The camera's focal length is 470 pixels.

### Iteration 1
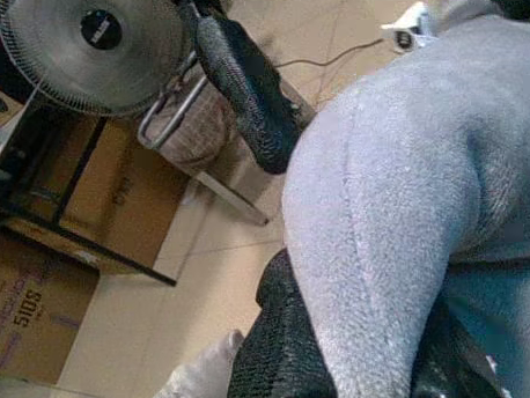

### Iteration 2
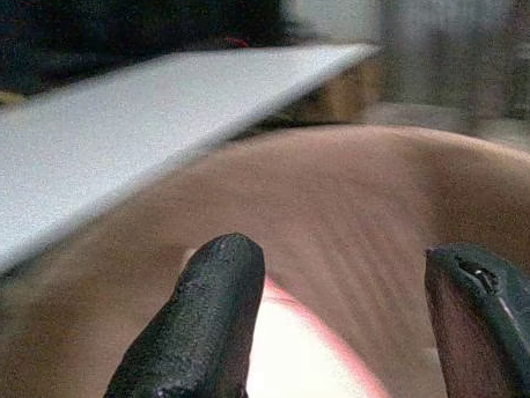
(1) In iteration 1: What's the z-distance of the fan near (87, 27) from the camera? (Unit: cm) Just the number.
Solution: 120.2
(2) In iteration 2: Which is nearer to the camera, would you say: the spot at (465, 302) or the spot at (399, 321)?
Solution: spot at (465, 302)

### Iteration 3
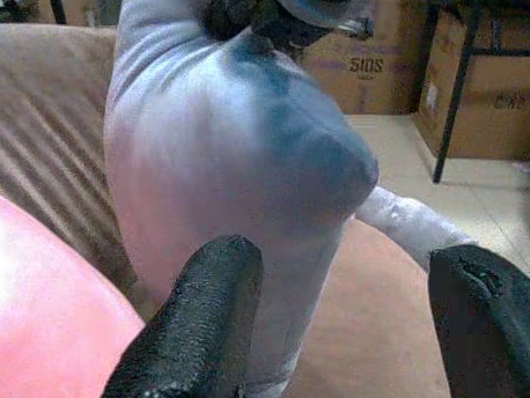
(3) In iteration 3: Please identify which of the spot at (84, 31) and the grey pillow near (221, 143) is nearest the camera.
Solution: grey pillow near (221, 143)
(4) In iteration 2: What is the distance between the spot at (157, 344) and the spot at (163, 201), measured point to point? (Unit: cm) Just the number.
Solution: 45.8
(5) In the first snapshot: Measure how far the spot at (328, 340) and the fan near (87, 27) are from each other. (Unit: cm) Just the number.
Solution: 129.5
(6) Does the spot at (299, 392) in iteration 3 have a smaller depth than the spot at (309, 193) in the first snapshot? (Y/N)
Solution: N
